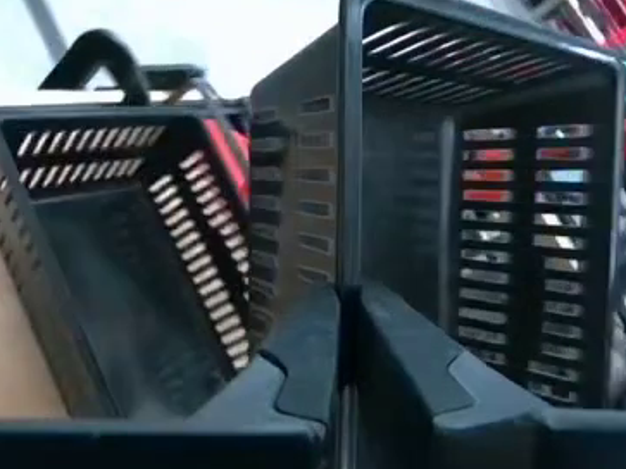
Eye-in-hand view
Q: Checking: how far is the spot at (347, 49) from my camera right now?
(A) 0.234 meters (B) 0.106 meters (C) 0.514 meters
A: B
Q: Find the depth of the spot at (209, 138).
(A) 0.563 meters (B) 0.287 meters (C) 1.106 meters (D) 0.146 meters
A: B
Q: How much depth separates the spot at (473, 333) from the spot at (149, 247)?
(A) 0.100 meters (B) 0.059 meters (C) 0.035 meters
A: A
Q: The spot at (388, 166) closer than 0.4 meters to the lens?
(A) Yes (B) No
A: A
Q: I want to know how far the spot at (473, 333) is from the spot at (209, 138).
(A) 0.262 meters (B) 0.165 meters (C) 0.066 meters (D) 0.104 meters
A: B
Q: what is distance between the spot at (294, 28) and the spot at (11, 276)
(A) 5.415 meters (B) 2.577 meters
A: B
